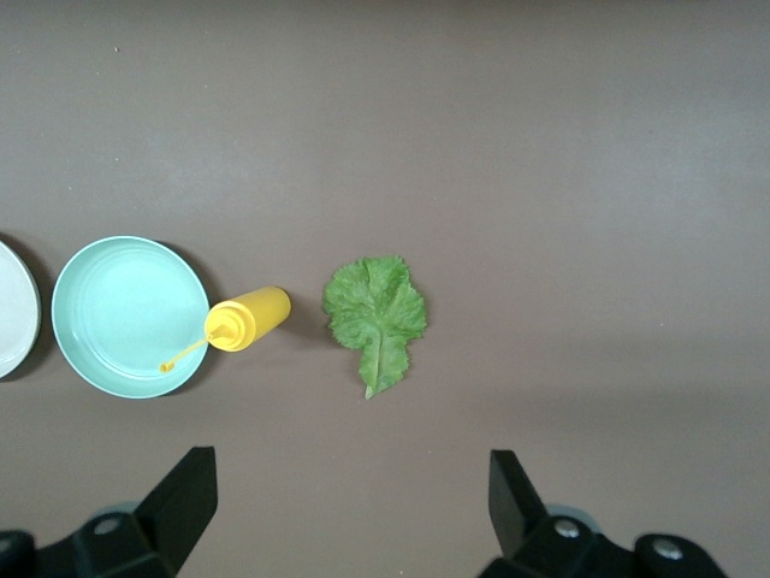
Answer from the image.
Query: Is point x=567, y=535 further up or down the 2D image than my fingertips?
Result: down
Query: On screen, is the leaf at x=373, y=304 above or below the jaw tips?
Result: above
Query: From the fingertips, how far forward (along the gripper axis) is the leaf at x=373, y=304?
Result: 38.4 cm
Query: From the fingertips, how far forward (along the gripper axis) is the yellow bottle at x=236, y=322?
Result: 25.6 cm
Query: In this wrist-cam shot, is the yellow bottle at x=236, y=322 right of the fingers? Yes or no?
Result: no
